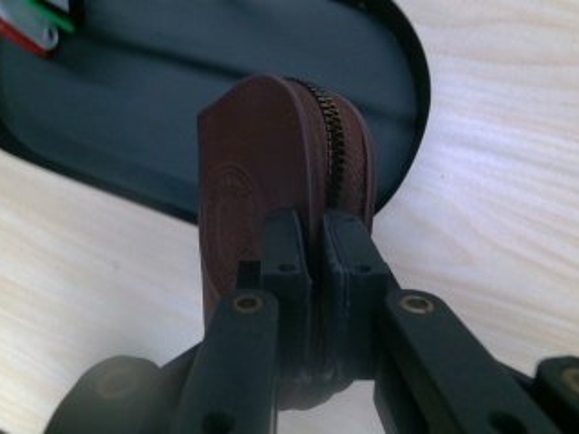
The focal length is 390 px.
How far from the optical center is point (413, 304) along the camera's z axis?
73mm

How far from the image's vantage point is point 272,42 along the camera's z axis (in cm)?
23.3

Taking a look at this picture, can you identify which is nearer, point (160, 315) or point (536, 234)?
point (536, 234)

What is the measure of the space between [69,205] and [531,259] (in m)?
0.287

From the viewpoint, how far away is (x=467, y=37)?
22.1cm

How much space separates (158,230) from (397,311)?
210mm

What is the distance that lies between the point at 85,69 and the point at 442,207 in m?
0.240

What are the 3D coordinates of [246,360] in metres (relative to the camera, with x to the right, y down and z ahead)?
(-0.006, 0.021, 0.057)

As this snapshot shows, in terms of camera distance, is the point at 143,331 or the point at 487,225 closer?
the point at 487,225

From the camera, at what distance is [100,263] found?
259mm

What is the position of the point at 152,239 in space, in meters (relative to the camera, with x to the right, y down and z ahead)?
(-0.089, 0.015, 0.252)

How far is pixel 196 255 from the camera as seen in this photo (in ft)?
0.819

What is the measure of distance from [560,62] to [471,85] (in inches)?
1.79

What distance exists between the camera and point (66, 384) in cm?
26.8

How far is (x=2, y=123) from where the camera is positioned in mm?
259

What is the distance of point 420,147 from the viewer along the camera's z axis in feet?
0.749
